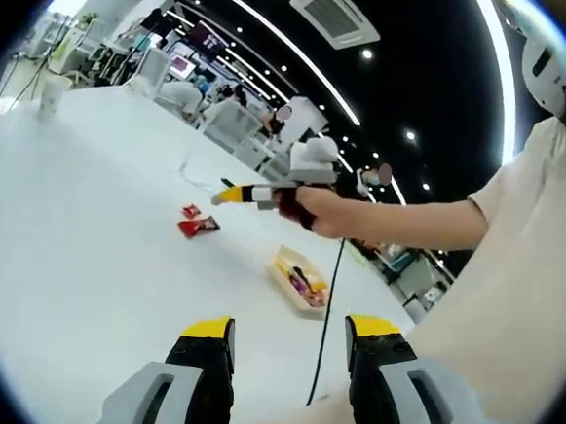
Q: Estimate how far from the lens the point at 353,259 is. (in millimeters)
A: ~1375 mm
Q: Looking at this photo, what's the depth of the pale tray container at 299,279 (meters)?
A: ~0.487 m
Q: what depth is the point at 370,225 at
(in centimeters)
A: ~28.5 cm
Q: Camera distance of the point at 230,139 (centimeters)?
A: ~193.7 cm
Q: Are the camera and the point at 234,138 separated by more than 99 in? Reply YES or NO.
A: NO
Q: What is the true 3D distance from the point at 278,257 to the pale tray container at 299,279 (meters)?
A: ~0.079 m
